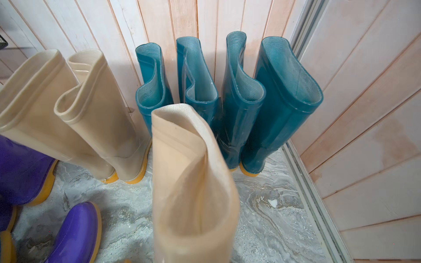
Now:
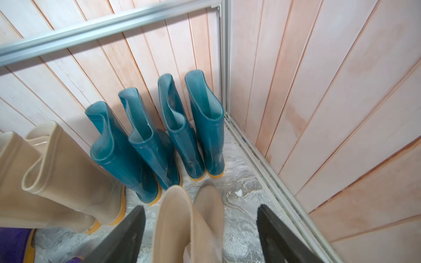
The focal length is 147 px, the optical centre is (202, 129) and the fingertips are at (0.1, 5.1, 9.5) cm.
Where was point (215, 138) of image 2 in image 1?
[291, 128]
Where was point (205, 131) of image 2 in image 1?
[277, 117]
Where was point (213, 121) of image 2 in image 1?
[306, 105]
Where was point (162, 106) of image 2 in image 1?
[232, 67]
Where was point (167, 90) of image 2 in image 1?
[239, 50]
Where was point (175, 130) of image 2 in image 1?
[248, 101]
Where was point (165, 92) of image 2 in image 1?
[237, 52]
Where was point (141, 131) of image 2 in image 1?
[200, 89]
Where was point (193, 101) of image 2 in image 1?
[273, 73]
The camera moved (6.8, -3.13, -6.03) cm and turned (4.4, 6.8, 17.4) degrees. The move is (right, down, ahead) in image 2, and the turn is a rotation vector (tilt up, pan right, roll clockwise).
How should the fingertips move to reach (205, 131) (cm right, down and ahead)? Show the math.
Same point in image 1: (277, 117)
Lens distortion: small
With the camera's turn undone = (277, 117) rotated by (-4.4, -6.8, -17.4) degrees = (251, 110)
Shift in x = 251 - 205 = 46 px
Pixels from centre = 251 - 202 = 49 px
Depth = (focal length · move right - pixels from centre · move ahead) / shift = (147 · 6.8 - 49 · (-6.03)) / 46 = (999.6 - (-295.47)) / 46 = 1295.07 / 46 = 28.2 cm
Right of the camera = (x - centre x) · depth / focal length = (205 - 202) · 28.2 / 147 = 0.6 cm
Down from the camera = (y - centre y) · depth / focal length = (131 - 129) · 28.2 / 147 = 0.4 cm
From the fingertips = (right, down, depth) - fingertips = (0.6, 0.4, 28.2) - (0.1, 5.1, 9.5) = (0.5, -4.7, 18.7) cm
Between the fingers? no
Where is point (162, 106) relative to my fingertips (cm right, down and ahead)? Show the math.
Same point in image 1: (232, 67)
Lens distortion: small
With the camera's turn undone = (232, 67) rotated by (-4.4, -6.8, -17.4) degrees = (196, 77)
Shift in x = 196 - 162 = 34 px
Pixels from centre = 196 - 202 = -6 px
Depth = (focal length · move right - pixels from centre · move ahead) / shift = (147 · 6.8 - (-6) · (-6.03)) / 34 = (999.6 - 36.18) / 34 = 963.42 / 34 = 28.3 cm
Right of the camera ≈ -7.6 cm
Down from the camera ≈ -4.2 cm
From the fingertips = (right, down, depth) - fingertips = (-7.6, -4.2, 28.3) - (0.1, 5.1, 9.5) = (-7.7, -9.3, 18.8) cm
Between the fingers? no
